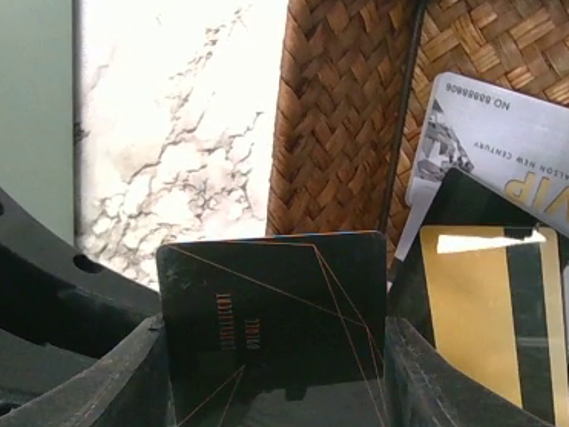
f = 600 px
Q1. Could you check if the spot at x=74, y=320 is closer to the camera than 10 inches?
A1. yep

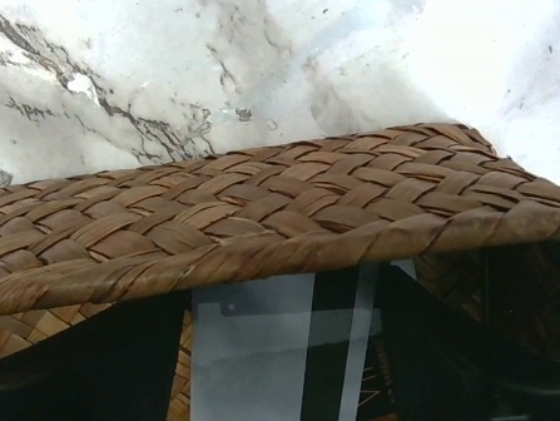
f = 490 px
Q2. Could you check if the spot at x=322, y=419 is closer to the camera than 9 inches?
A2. yep

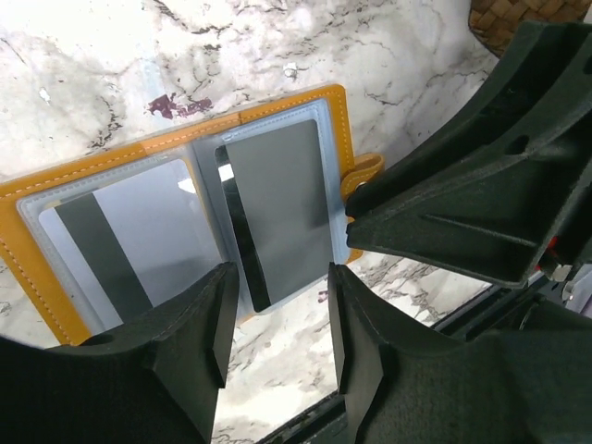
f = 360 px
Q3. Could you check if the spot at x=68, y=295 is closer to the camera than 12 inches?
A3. yep

